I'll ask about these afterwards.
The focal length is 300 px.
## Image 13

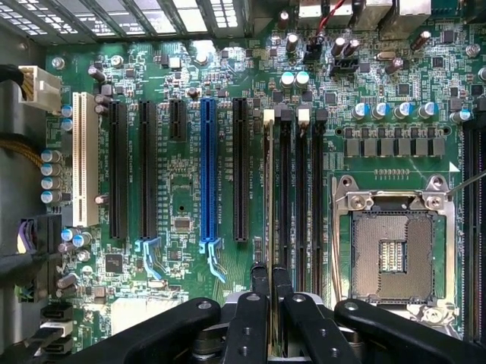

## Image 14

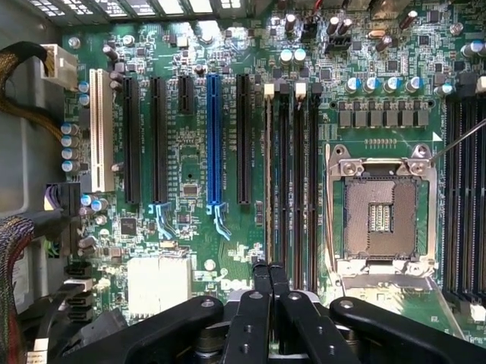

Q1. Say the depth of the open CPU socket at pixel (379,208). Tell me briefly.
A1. The open CPU socket at pixel (379,208) lies at roughly 20.8 centimetres from the camera.

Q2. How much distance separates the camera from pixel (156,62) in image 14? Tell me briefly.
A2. In camera coordinates, pixel (156,62) in image 14 has a depth of 21.6 centimetres.

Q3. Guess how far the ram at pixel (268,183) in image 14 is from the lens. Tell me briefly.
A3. The ram at pixel (268,183) in image 14 has a depth from the camera of 20.9 centimetres.

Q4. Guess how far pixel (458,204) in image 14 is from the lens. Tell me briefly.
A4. From where the picture was taken, pixel (458,204) in image 14 is about 20.3 centimetres away.

